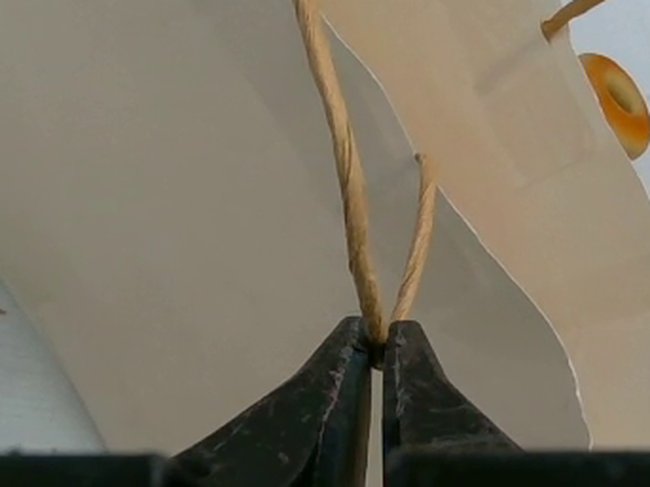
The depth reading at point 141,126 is 24 cm.
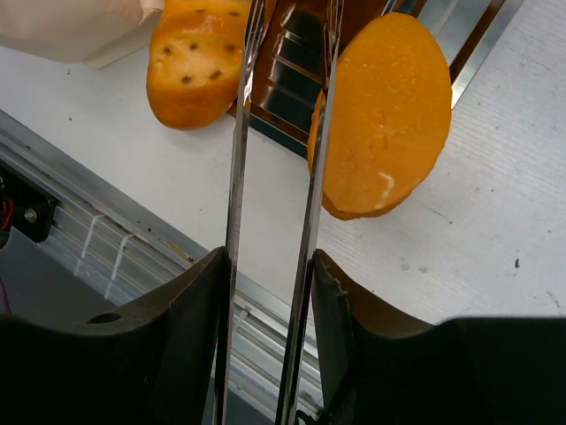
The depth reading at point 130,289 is 43 cm.
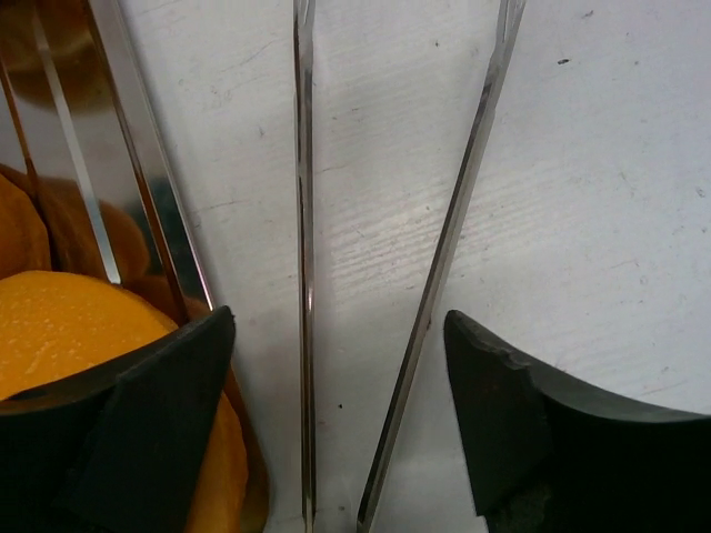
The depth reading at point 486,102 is 18 cm.
